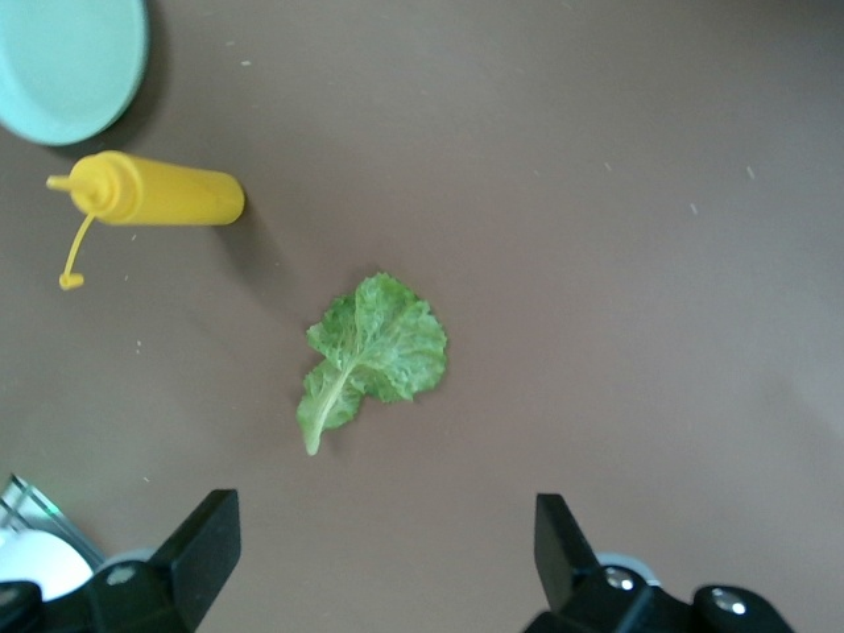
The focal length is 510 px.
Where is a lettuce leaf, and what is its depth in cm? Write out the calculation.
Position in the image: (379, 336)
Edge pixels: (304, 386), (432, 315)
Apparent span = √((432 - 304)² + (386 - 315)²) = 146 px
Actual span ≈ 13.5 cm
Depth = focal length · actual span / apparent span = 510 · 13.5 / 146 = 47.2 cm
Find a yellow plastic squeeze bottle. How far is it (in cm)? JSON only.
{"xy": [115, 187], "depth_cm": 33.2}
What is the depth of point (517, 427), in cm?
45.1
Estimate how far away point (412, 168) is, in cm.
43.2
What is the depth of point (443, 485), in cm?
47.6
